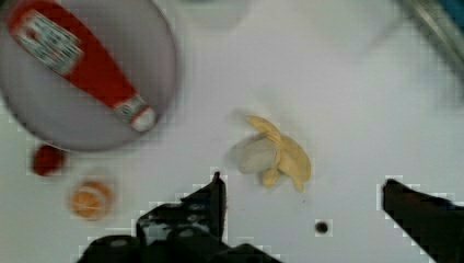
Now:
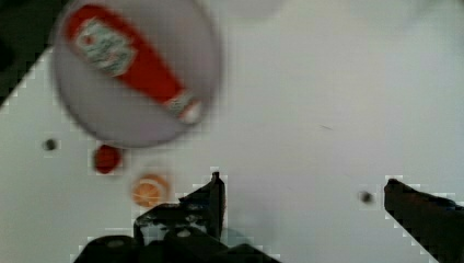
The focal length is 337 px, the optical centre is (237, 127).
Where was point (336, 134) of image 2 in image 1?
[392, 126]
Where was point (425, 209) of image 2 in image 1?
on the gripper
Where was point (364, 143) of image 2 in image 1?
[421, 138]
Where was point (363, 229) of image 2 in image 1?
hidden
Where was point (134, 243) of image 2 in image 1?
on the gripper
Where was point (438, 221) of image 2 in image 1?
on the gripper
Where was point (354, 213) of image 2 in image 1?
hidden
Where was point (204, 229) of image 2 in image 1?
on the gripper
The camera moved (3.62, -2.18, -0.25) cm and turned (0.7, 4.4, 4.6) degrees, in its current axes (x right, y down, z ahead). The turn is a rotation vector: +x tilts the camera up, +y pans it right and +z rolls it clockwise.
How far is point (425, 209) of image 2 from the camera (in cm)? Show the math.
Match in image 1: it moves with the camera, so can't triangulate
Depth by eye ≈ 13.7 cm
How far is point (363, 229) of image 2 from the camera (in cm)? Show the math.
Match in image 1: hidden, so can't triangulate
Depth by eye ≈ 50.8 cm
